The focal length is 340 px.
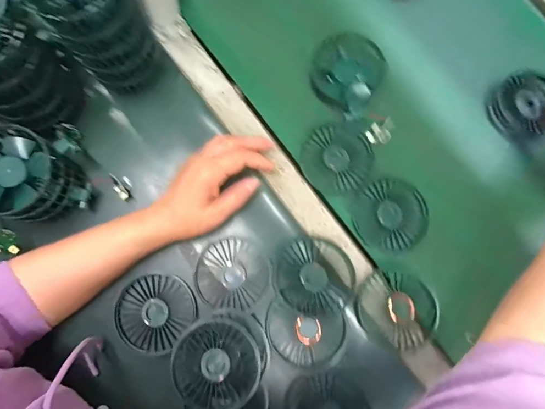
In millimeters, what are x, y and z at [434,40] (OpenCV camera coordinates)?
(250, -256, 566)

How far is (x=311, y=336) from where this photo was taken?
372 mm

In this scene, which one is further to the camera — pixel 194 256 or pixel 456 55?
pixel 456 55

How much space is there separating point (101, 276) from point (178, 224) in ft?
0.324

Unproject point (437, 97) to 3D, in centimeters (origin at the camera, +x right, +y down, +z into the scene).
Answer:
(25.9, -16.9, 57.4)

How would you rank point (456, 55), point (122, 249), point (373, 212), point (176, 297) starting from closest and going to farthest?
1. point (122, 249)
2. point (176, 297)
3. point (373, 212)
4. point (456, 55)

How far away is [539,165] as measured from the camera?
0.449 meters

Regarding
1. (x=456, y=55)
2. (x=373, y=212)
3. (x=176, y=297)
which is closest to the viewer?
(x=176, y=297)

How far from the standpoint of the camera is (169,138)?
466 mm

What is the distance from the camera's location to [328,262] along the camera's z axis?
0.393 metres

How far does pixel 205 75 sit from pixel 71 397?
363 mm

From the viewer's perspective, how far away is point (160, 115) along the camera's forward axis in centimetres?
44.4

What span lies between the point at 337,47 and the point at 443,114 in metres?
0.238

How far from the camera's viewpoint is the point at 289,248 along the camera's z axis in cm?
40.1

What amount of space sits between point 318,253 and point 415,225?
12.2 centimetres

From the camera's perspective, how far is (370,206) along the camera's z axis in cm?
41.5

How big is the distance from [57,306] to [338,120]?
1.232ft

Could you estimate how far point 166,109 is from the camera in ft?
1.455

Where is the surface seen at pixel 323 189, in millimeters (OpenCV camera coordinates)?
(60, -17, 421)

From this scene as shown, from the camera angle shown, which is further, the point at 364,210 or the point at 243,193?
the point at 364,210

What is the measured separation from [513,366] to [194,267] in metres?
0.300

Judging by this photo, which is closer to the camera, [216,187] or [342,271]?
[216,187]

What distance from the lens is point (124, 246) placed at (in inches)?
13.41
